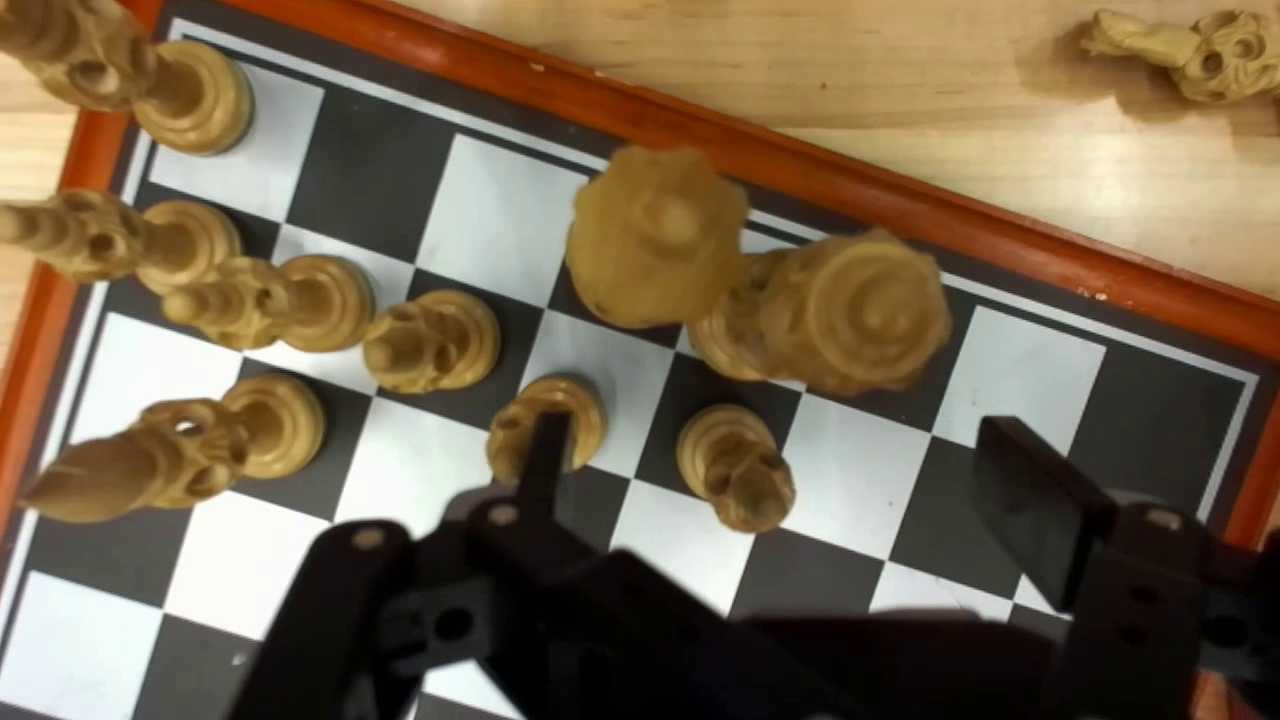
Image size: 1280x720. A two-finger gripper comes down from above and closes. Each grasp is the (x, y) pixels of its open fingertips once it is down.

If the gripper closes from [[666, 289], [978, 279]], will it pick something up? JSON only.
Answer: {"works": false, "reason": "blocked"}

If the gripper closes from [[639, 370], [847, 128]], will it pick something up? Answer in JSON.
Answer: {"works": false, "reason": "slips"}

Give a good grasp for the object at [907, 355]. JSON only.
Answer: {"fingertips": [[787, 503], [870, 125]]}

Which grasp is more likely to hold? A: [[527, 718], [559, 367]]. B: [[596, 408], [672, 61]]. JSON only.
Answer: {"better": "B", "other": "misses"}

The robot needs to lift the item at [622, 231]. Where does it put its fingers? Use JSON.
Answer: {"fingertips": [[648, 386], [662, 93]]}

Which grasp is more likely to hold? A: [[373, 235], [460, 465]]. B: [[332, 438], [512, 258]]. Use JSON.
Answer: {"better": "A", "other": "blocked"}

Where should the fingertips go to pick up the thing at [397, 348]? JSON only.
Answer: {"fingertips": [[425, 259], [448, 430]]}

